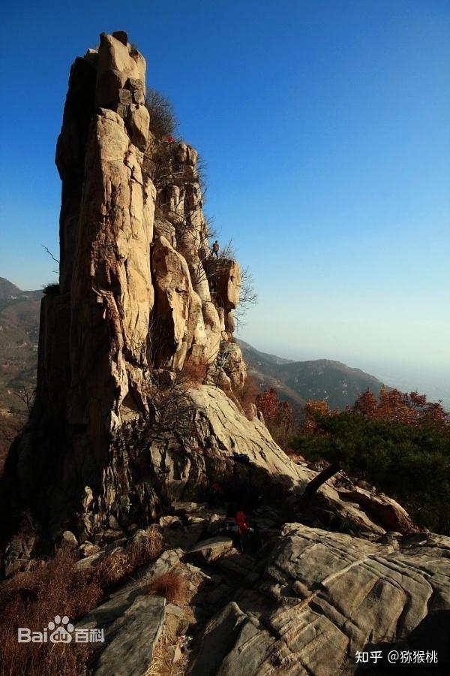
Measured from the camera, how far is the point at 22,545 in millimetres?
10805

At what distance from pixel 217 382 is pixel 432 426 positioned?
30.9 ft

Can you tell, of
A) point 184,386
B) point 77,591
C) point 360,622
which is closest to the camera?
point 360,622

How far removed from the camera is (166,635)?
224 inches

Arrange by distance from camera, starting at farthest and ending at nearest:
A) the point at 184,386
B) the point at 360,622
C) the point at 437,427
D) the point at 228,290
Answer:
the point at 228,290, the point at 184,386, the point at 437,427, the point at 360,622

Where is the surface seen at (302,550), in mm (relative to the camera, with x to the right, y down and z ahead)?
(1575, 4313, 7031)

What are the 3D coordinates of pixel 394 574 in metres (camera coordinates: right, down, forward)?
(3.13, 4.38, 6.42)

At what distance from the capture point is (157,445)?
38.7 feet

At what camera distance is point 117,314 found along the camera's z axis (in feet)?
39.5

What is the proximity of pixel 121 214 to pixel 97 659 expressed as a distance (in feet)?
39.1

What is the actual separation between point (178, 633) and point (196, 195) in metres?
19.3

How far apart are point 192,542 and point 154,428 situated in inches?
163

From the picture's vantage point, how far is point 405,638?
5.16m

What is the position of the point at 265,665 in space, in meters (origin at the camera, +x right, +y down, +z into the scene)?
(0.58, 4.66, 4.95)

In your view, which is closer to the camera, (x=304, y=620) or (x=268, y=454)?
(x=304, y=620)

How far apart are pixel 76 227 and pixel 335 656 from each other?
1720 centimetres

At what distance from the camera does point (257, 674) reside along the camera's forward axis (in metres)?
4.83

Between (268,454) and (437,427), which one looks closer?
(437,427)

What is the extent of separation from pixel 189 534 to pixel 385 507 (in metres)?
7.95

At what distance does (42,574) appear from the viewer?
7.49 meters

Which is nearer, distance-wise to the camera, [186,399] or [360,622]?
[360,622]

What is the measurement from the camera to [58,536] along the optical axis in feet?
33.7

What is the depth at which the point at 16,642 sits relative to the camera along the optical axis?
5086mm
